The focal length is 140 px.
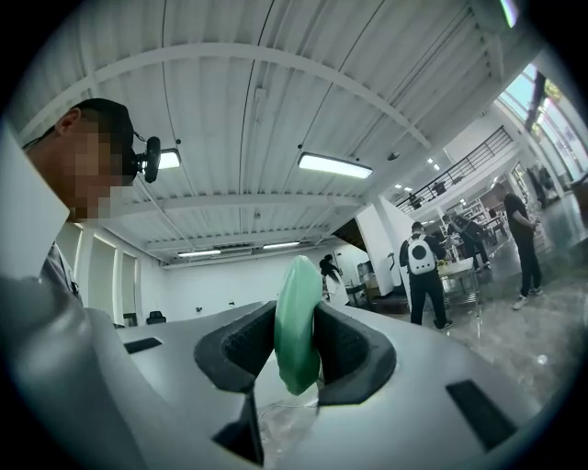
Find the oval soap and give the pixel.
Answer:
(297, 322)

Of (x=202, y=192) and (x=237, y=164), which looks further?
(x=202, y=192)

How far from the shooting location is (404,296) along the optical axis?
8.150ft

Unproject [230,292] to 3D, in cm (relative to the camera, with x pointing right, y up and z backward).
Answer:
(-218.2, -190.7, -430.0)

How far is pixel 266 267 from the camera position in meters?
4.99

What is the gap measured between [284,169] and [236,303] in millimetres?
4380

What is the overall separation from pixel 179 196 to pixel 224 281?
343.1 cm

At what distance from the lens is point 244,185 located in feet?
6.59

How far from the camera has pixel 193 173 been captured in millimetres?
1513

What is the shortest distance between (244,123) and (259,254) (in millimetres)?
4063

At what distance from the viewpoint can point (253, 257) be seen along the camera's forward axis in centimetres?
468.8

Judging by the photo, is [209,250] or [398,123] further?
[209,250]

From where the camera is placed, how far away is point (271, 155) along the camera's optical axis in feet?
5.31

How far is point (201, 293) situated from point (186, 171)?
13.491ft

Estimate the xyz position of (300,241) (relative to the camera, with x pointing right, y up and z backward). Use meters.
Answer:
(0.219, -0.201, -4.844)

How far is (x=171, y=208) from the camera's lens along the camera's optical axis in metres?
1.69

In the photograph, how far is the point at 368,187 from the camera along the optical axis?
286.4cm

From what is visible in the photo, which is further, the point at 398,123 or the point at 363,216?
the point at 363,216
